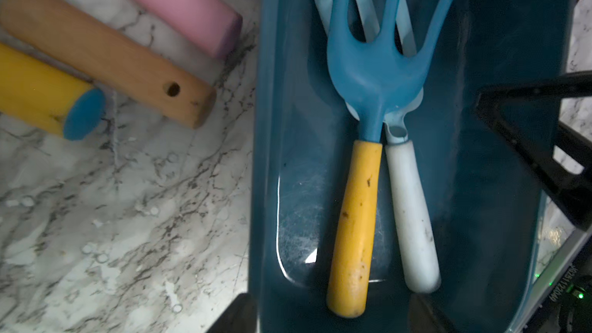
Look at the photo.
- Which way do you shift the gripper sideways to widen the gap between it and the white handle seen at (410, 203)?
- Left
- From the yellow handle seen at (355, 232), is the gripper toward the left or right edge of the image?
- Left
